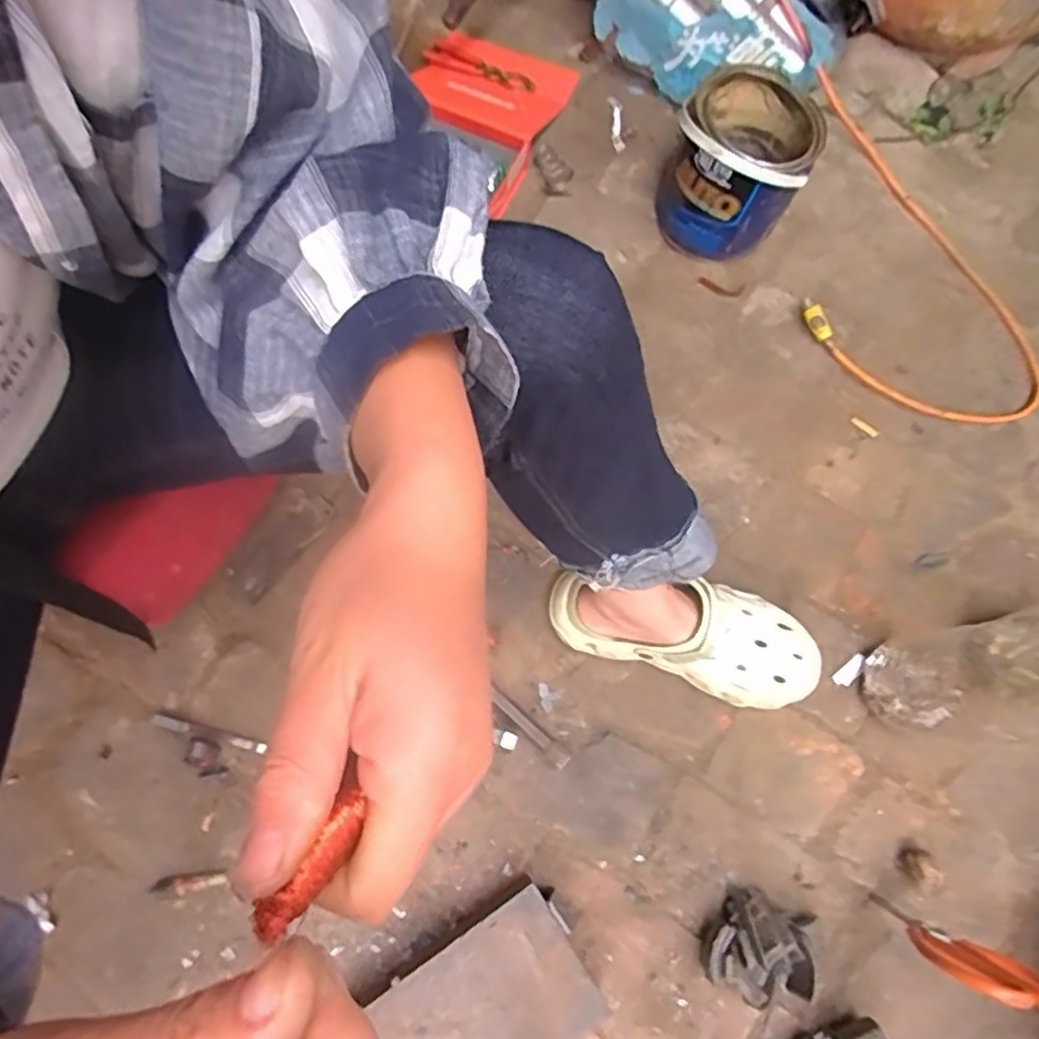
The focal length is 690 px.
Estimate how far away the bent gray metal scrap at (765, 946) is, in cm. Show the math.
Edge pixels: (756, 888), (756, 1009)
Actual span ≈ 11.0 cm
Apparent span = 1009 - 888 = 121 px
Depth = focal length * actual span / apparent span = 690 * 11.0 / 121 = 62.7 cm
